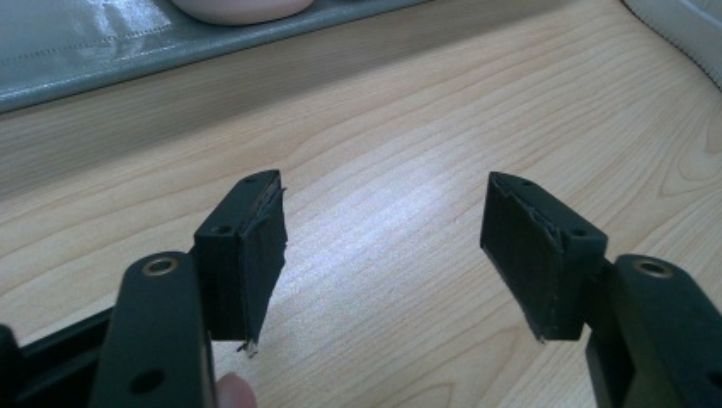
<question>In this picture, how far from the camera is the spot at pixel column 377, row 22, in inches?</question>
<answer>about 9.7 in</answer>
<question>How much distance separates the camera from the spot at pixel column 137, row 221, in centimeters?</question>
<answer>about 14.9 cm</answer>
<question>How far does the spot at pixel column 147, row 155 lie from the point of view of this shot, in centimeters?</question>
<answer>about 16.4 cm</answer>
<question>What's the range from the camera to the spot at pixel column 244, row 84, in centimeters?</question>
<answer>about 19.6 cm</answer>
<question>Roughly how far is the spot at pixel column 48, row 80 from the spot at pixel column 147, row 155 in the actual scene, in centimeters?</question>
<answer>about 5.9 cm</answer>
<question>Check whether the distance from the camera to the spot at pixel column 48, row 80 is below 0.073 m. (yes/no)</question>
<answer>no</answer>
